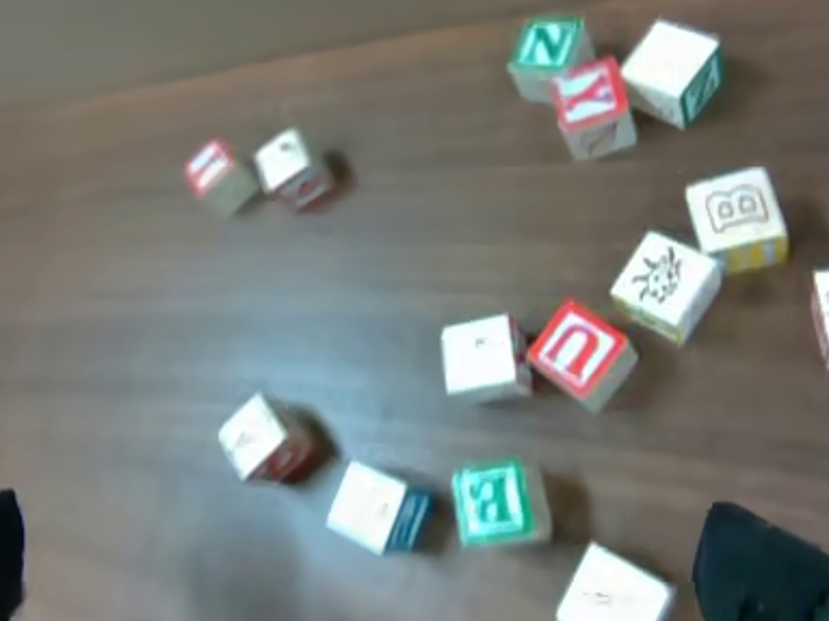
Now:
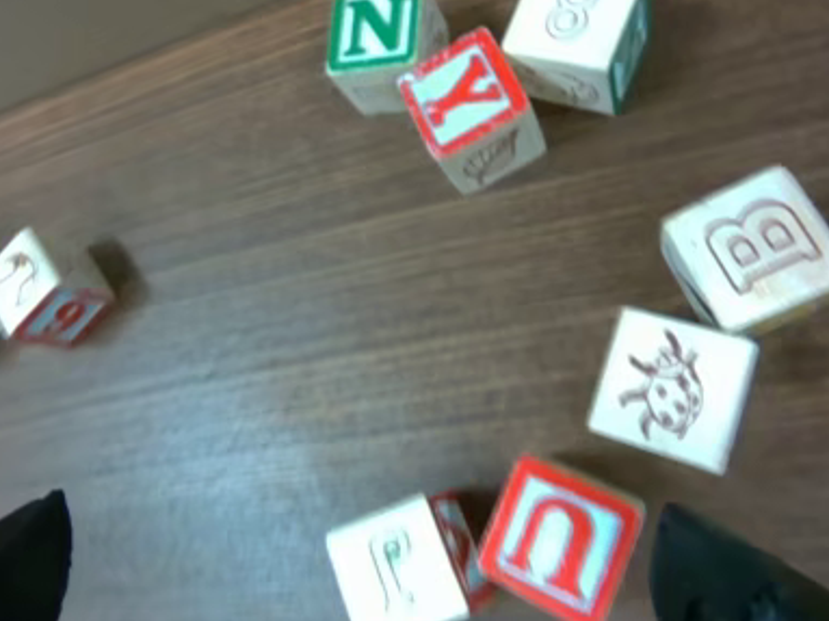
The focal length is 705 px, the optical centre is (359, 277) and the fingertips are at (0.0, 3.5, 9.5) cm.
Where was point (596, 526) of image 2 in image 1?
[599, 342]
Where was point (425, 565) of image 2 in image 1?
[497, 352]
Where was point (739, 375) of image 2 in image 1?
[702, 277]
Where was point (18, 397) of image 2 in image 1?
[260, 234]
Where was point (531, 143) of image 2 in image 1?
[626, 135]
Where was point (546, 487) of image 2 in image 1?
[577, 319]
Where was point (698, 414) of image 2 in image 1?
[672, 292]
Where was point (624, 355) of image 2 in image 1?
[641, 257]
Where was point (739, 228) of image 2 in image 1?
[727, 197]
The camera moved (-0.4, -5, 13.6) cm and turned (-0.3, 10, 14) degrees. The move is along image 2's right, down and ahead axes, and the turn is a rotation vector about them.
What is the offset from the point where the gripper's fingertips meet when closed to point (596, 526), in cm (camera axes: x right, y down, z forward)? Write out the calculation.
Match in image 1: (599, 342)
Lens distortion: small
With the camera's turn undone = (599, 342) rotated by (0.3, -10, -14) degrees = (477, 293)
Parallax in y = 293 − 526 = -233 px
Pixels from centre = 293 − 277 = 16 px
Depth = (focal length × move down − pixels from centre × move ahead) ÷ parallax = (705 × (-5) − 16 × 13.6) ÷ (-233) = (-3525 − 217.6) ÷ (-233) = -3742.6 ÷ (-233) = 16.1 cm
Right of the camera = (x − centre x) × depth ÷ focal length = (596 − 359) × 16.1 ÷ 705 = 5.4 cm
Down from the camera = (y − centre y) × depth ÷ focal length = (526 − 277) × 16.1 ÷ 705 = 5.7 cm
From the fingertips = (right, down, depth) − fingertips = (5.4, 5.7, 16.1) − (0.0, 3.5, 9.5) = (5.4, 2.2, 6.6) cm
Between the fingers? no
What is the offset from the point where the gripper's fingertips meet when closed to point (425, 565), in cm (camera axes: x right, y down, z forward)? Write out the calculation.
Match in image 1: (497, 352)
Lens distortion: small
With the camera's turn undone = (497, 352) rotated by (0.3, -10, -14) degrees = (387, 327)
Parallax in y = 327 − 565 = -238 px
Pixels from centre = 327 − 277 = 50 px
Depth = (focal length × move down − pixels from centre × move ahead) ÷ parallax = (705 × (-5) − 50 × 13.6) ÷ (-238) = (-3525 − 680) ÷ (-238) = -4205 ÷ (-238) = 17.7 cm
Right of the camera = (x − centre x) × depth ÷ focal length = (425 − 359) × 17.7 ÷ 705 = 1.7 cm
Down from the camera = (y − centre y) × depth ÷ focal length = (565 − 277) × 17.7 ÷ 705 = 7.2 cm
From the fingertips = (right, down, depth) − fingertips = (1.7, 7.2, 17.7) − (0.0, 3.5, 9.5) = (1.7, 3.7, 8.2) cm
Between the fingers? no
